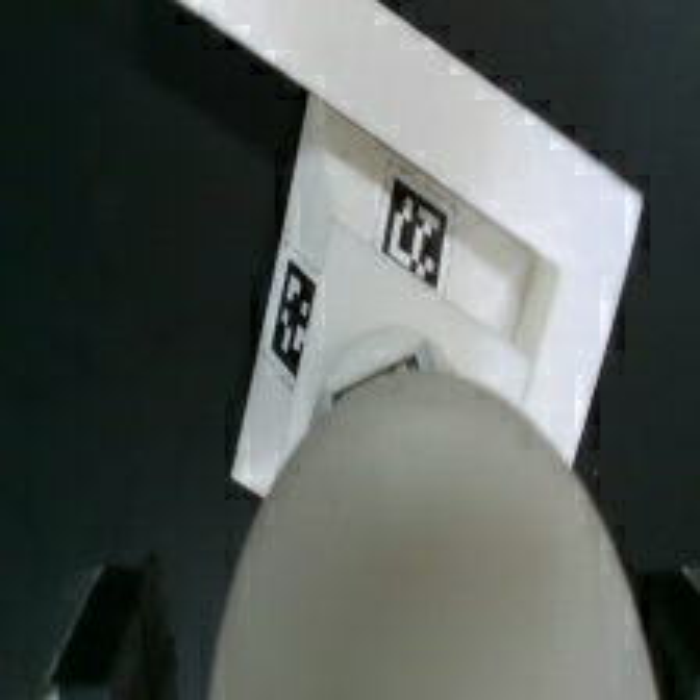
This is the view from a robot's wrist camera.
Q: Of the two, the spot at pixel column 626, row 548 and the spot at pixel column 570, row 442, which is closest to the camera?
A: The spot at pixel column 570, row 442.
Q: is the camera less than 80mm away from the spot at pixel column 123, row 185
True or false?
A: False.
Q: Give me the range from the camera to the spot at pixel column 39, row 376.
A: Roughly 192mm.
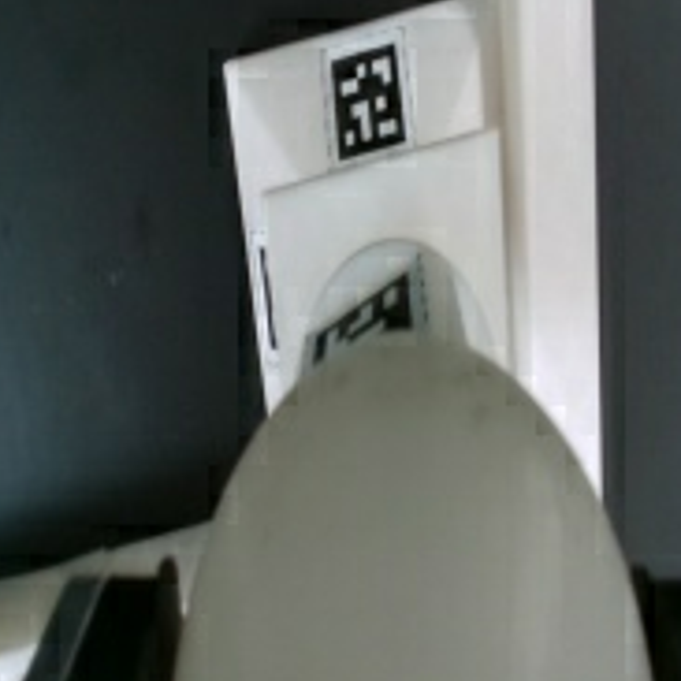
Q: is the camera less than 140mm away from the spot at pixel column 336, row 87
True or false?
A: False.
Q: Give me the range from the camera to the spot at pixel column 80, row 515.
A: Roughly 216mm.
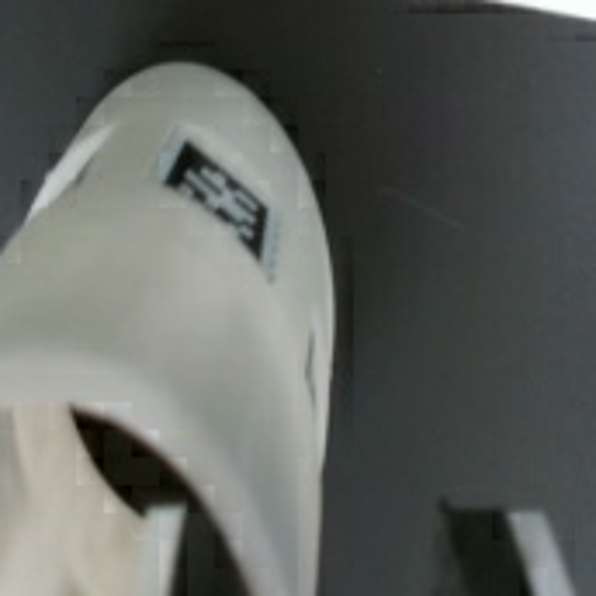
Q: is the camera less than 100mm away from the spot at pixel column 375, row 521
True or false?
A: False.
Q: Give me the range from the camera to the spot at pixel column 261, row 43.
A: Roughly 158mm.
